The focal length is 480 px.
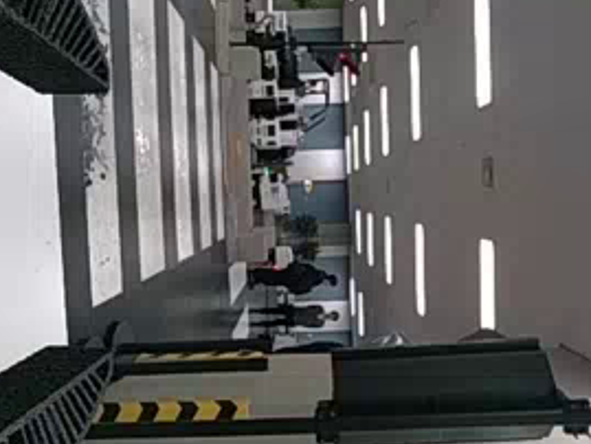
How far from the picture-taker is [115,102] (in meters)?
2.799

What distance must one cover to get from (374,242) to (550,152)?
23.890ft

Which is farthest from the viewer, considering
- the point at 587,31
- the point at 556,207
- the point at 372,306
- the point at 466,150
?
the point at 372,306

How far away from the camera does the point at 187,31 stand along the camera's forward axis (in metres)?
4.684

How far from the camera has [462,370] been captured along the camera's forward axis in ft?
5.219

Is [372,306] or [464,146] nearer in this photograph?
[464,146]

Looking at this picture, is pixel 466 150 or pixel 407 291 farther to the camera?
pixel 407 291

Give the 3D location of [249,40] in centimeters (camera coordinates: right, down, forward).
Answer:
(-67.9, -265.4, 693.4)

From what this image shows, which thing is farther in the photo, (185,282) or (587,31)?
(185,282)

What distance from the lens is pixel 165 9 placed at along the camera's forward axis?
3931 millimetres

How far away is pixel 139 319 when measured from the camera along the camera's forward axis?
10.170 ft

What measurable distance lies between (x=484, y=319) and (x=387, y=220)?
180.52 inches

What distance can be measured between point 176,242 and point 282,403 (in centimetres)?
209.8

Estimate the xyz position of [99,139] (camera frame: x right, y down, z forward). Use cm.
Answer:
(-106.6, -45.0, 257.2)

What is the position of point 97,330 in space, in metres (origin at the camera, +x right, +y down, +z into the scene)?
(-1.041, 0.572, 2.492)

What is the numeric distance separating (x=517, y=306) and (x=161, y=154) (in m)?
2.984

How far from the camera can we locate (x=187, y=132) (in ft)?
14.988

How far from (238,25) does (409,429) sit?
691.7 cm

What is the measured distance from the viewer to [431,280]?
6.050 meters

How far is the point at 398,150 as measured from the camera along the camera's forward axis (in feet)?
25.664

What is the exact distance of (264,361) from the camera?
90.40 inches

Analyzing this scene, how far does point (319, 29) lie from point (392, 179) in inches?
247.95

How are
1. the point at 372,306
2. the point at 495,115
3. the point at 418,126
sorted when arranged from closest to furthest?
the point at 495,115, the point at 418,126, the point at 372,306
